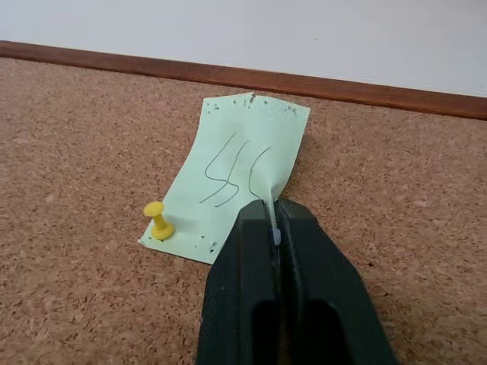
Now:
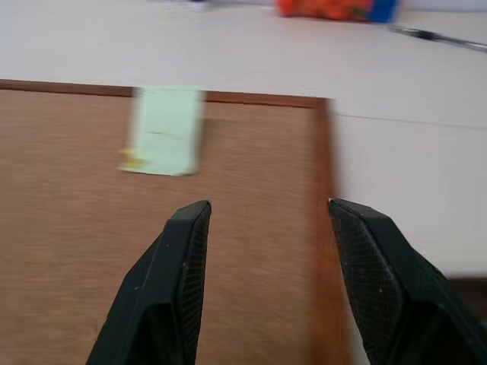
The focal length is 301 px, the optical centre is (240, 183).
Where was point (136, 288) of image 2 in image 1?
on the gripper
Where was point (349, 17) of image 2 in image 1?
out of view
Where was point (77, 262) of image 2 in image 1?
out of view
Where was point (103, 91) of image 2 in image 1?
[115, 65]
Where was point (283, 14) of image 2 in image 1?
out of view
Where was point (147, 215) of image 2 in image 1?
out of view
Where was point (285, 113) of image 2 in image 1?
[431, 127]
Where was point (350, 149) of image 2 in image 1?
out of view
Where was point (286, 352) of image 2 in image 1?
out of view
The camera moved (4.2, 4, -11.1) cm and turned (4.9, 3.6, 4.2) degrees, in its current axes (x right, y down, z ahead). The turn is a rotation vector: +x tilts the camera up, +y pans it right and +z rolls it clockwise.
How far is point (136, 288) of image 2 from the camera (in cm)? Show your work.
In image 1: it moves with the camera, so can't triangulate
Estimated depth ≈ 6.3 cm
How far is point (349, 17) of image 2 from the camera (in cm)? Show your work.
In image 1: out of view, so can't triangulate
Estimated depth ≈ 47.8 cm
